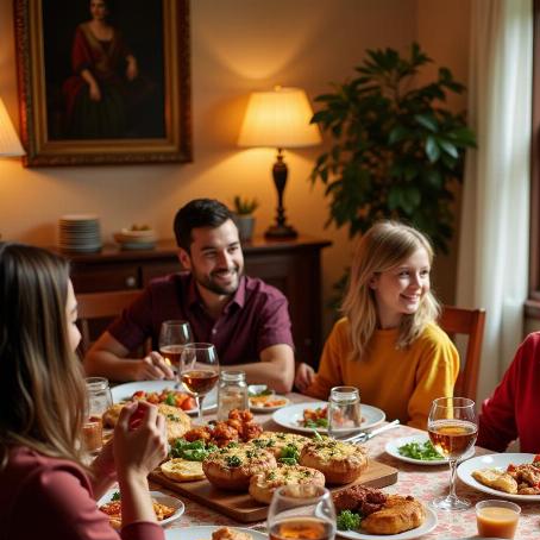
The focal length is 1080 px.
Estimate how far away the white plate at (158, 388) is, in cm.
311.7
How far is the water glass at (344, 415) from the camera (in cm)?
251.6
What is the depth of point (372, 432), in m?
2.623
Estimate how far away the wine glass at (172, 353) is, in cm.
296.7
